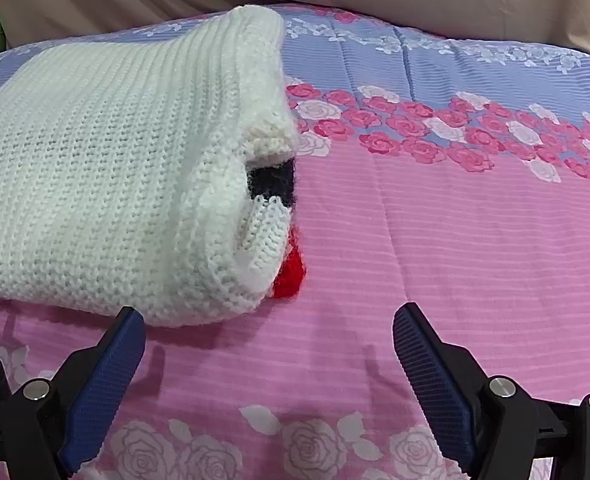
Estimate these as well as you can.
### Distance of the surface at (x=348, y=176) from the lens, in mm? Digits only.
225

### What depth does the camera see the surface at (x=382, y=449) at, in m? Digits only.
0.120

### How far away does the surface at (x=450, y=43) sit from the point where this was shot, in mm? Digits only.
412

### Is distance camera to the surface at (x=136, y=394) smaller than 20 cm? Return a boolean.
true

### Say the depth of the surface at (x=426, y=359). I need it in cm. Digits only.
9.2

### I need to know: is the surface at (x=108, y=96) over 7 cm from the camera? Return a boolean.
true

